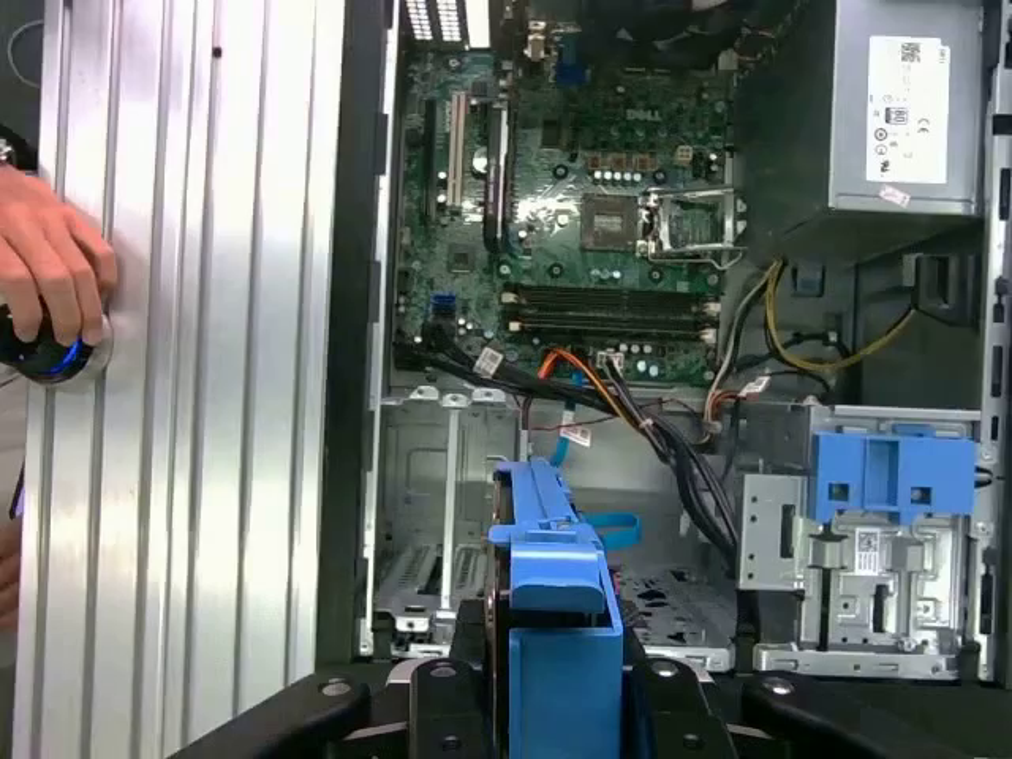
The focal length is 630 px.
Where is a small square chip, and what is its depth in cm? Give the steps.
Pixel: (609, 217)
Edge pixels: (581, 222), (636, 222)
Span in the image = 636 - 581 = 55 px
Actual span ~ 4.2 cm
Distance from the camera = focal length * actual span / span in the image = 630 * 4.2 / 55 = 48.1 cm
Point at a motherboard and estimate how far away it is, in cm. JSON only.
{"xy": [566, 198], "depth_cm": 47.2}
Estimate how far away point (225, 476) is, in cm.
48.8
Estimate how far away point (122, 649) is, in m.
0.486
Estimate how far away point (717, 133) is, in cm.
47.1
